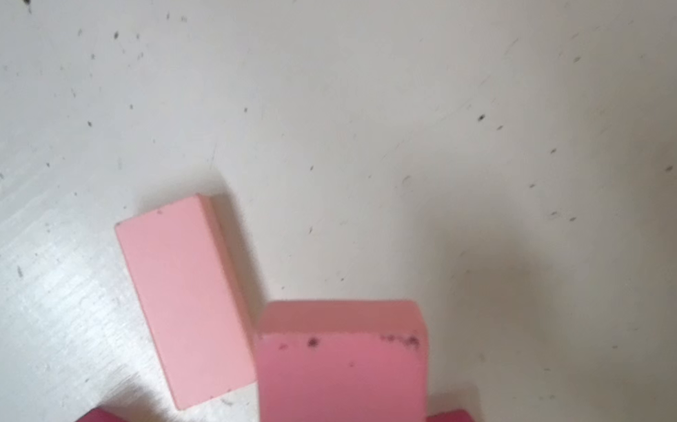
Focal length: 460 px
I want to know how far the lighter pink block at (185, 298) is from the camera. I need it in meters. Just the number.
0.15
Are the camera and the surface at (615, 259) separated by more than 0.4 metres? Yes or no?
No.
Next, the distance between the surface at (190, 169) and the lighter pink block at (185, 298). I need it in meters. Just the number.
0.04
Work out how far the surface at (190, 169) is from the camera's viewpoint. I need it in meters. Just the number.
0.16
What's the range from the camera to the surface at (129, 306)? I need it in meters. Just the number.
0.16
